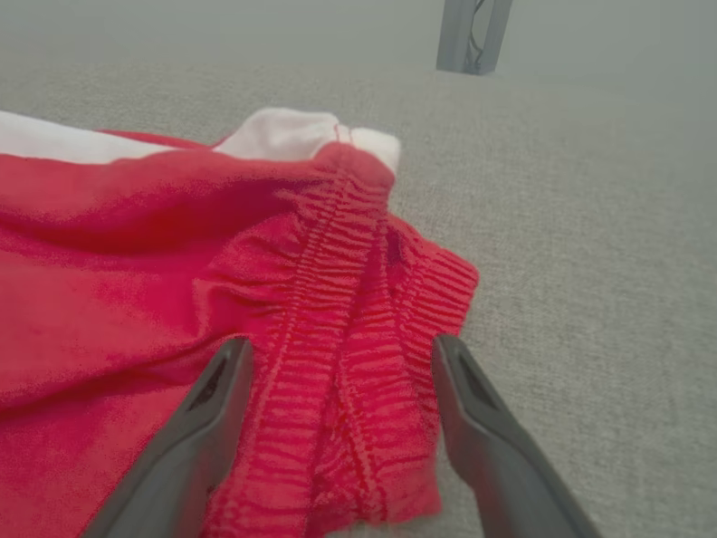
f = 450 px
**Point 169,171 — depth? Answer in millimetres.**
115

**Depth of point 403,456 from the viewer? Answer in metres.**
0.095

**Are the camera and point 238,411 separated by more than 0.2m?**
No.

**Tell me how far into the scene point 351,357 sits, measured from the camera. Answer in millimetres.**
106

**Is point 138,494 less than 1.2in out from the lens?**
No.

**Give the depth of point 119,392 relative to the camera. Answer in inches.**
4.0

